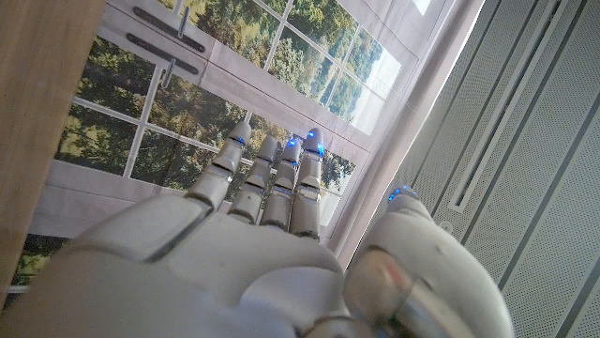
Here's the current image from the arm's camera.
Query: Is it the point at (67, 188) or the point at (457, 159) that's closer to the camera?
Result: The point at (67, 188).
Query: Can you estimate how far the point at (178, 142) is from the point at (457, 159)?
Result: 1.415 m.
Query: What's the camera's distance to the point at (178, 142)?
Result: 0.479 m.
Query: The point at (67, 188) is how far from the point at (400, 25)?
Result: 0.910 m.
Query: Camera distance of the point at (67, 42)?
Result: 0.312 m.
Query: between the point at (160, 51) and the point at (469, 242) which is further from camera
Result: The point at (469, 242).
